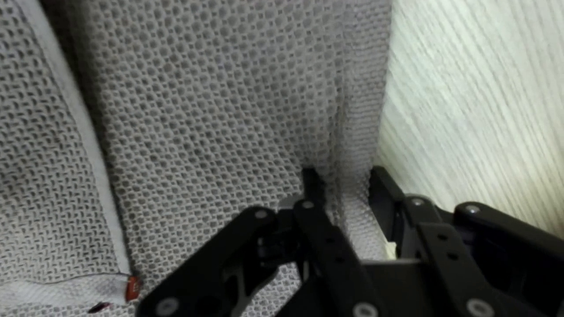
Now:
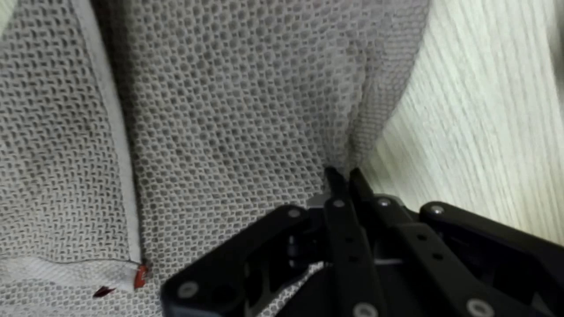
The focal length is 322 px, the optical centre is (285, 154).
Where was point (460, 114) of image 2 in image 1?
[476, 52]
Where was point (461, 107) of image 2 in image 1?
[476, 44]
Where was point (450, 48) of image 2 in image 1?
out of view
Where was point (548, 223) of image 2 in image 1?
out of view
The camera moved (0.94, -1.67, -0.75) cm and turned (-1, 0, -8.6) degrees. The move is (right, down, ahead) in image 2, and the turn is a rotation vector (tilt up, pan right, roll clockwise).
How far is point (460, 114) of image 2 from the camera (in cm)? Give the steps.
Match in image 1: (476, 52)
Lens distortion: small
Without the rotation = (476, 52) rotated by (1, 0, 8.6) degrees = (491, 76)
Disparity in y = 76 − 114 = -38 px
Pixels from centre = 76 − 154 = -78 px
Depth = (focal length × move down − pixels from centre × move ahead) ÷ disparity = (322 × (-1.67) − (-78) × (-0.75)) ÷ (-38) = (-537.74 − 58.5) ÷ (-38) = -596.24 ÷ (-38) = 15.7 cm
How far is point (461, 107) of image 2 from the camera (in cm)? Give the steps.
Match in image 1: (476, 44)
Lens distortion: small
Without the rotation = (476, 44) rotated by (1, 0, 8.6) degrees = (492, 68)
Disparity in y = 68 − 107 = -39 px
Pixels from centre = 68 − 154 = -86 px
Depth = (focal length × move down − pixels from centre × move ahead) ÷ disparity = (322 × (-1.67) − (-86) × (-0.75)) ÷ (-39) = (-537.74 − 64.5) ÷ (-39) = -602.24 ÷ (-39) = 15.4 cm
